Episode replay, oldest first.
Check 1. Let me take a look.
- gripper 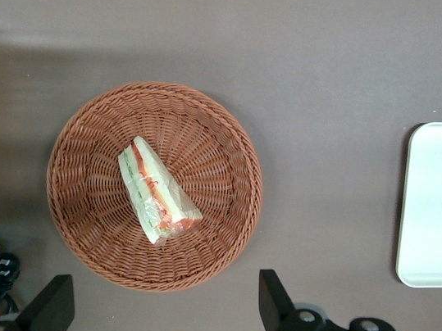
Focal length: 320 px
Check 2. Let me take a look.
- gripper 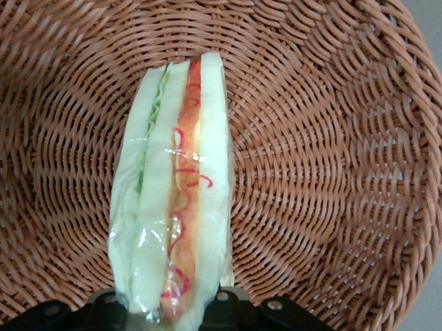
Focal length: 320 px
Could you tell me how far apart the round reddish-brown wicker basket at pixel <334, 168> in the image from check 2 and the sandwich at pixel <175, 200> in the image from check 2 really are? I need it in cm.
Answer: 12.6 cm.
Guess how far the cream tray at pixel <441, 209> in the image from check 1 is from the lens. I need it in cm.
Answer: 50.9 cm.
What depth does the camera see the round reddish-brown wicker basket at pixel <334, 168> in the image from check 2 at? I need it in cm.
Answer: 21.4 cm.
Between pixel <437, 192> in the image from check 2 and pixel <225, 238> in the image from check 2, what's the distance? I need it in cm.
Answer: 12.0 cm.
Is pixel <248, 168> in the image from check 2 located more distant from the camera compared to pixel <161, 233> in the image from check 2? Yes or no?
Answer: Yes.
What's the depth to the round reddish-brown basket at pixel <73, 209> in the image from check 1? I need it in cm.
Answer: 45.1 cm.
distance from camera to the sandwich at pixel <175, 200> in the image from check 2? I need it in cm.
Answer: 13.1 cm.
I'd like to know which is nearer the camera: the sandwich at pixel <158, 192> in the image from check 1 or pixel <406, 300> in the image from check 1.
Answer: The sandwich at pixel <158, 192> in the image from check 1.
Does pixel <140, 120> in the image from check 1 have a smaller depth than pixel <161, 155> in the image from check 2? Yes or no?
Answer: No.
